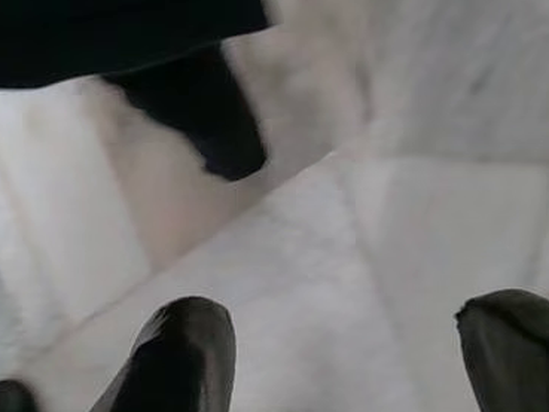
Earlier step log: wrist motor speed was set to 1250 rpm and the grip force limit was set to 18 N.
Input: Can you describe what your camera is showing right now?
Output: The camera is looking down at a pale, blurry floor made of large slabs or tiles. Dark gripper fingers reach in from the bottom edge, and a dark shape that may be someone's clothing and foot is at the upper left.
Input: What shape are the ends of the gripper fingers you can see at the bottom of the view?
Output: The finger ends are rounded.
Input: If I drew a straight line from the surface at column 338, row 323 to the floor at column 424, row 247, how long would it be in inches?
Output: 4.9 inches
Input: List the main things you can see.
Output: Gripper fingers, a pale tiled floor, a dark shape
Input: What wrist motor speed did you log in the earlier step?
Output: The wrist motor speed was set to 1250 rpm.
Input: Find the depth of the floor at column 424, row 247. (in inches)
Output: 25.7 inches
